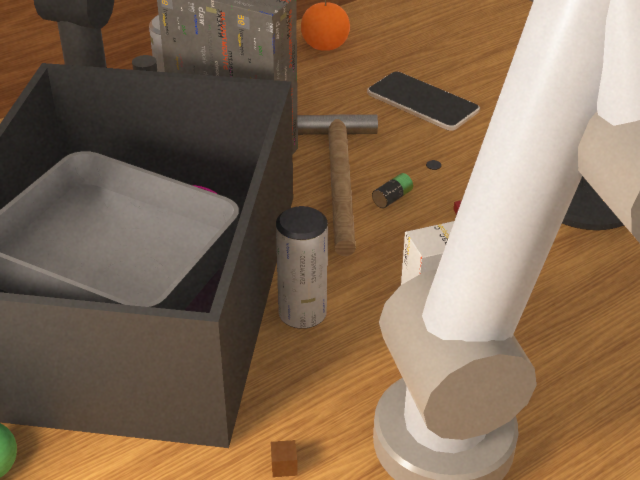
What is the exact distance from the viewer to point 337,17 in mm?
1518

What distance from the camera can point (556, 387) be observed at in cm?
103.0

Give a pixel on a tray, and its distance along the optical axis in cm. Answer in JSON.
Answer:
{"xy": [113, 235], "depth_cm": 105.7}

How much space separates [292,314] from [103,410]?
22.9 cm

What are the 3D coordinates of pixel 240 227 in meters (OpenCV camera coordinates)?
(-0.076, -0.012, 0.958)

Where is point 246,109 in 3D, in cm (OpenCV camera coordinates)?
(-8.7, -15.4, 118.6)

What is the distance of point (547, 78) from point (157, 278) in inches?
18.59

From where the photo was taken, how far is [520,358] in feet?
2.737

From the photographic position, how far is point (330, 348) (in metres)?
1.071

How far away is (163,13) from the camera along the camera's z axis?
125.0 cm

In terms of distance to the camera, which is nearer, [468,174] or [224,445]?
[224,445]

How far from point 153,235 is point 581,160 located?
0.497 m

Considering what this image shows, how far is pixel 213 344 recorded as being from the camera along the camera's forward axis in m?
0.878

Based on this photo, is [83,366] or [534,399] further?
[534,399]

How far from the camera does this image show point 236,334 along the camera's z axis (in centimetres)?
95.4

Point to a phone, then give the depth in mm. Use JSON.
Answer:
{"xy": [423, 100], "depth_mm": 1437}

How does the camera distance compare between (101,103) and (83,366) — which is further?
(101,103)

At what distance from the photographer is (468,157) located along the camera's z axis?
134.3 centimetres

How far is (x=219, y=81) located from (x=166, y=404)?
407 mm
